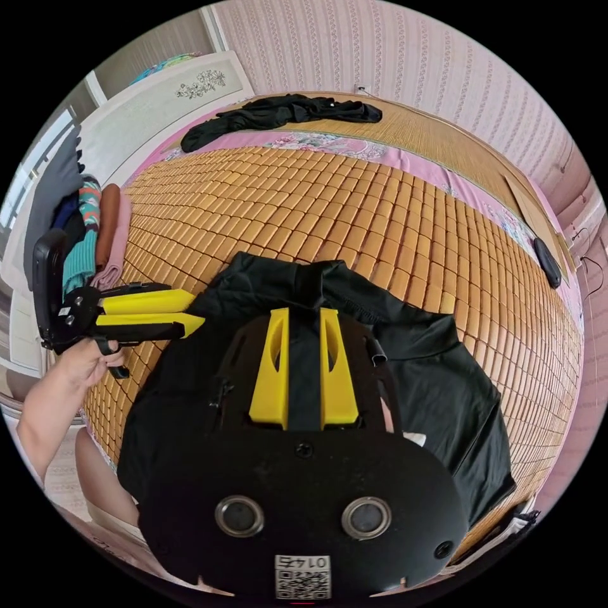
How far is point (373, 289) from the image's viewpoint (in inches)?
8.52

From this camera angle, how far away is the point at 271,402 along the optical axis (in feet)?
0.205

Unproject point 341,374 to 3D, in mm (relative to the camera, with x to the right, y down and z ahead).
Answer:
(17, 28, 72)

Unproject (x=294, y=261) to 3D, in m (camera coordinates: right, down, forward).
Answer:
(-0.011, -0.066, 0.243)

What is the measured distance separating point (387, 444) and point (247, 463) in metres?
0.044

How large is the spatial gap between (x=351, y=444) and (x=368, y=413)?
0.017 m

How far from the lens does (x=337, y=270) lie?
22.1 cm

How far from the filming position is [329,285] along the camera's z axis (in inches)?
8.68

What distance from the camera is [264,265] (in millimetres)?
239

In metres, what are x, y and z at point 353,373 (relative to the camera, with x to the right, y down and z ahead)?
(0.022, 0.028, 0.073)

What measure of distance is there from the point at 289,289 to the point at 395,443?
0.203 metres

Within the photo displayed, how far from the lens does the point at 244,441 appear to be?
45mm

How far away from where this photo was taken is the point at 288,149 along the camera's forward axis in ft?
1.078

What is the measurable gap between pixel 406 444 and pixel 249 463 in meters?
0.050

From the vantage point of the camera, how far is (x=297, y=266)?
0.231 meters

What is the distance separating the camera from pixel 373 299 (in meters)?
0.217
